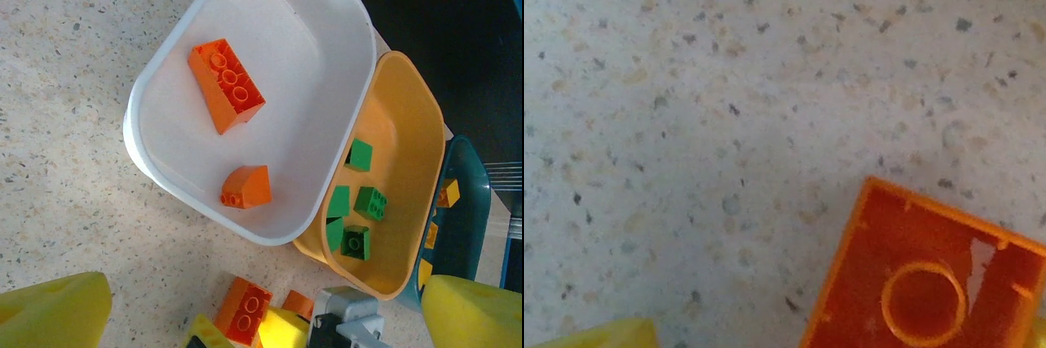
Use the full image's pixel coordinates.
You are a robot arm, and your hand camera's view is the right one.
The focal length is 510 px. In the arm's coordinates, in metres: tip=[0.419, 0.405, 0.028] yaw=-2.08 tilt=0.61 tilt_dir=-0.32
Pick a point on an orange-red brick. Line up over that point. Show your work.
Orange-red brick: at (918, 320)
Where the gripper would land: (830, 343)
Gap right in the image ≈ 0.015 m
Gap up in the image ≈ 0.005 m
Image right, in the arm's axes = (cos(yaw), sin(yaw)) = (cos(-2.08), sin(-2.08)) = (-0.487, -0.873)
Image up, in the arm's axes = (-sin(yaw), cos(yaw)) = (0.873, -0.487)
Move = gap right × image right + gap up × image up = 0.015 × (-0.487, -0.873) + 0.005 × (0.873, -0.487) = (-0.003, -0.016) m
New position = tip + move = (0.419, 0.405) + (-0.003, -0.016) = (0.416, 0.389) m
Distance to move = √((-0.003)² + (-0.016)²) = 0.016 m
Already lined up (within 0.02 m)? 0.016 < 0.02, so yes
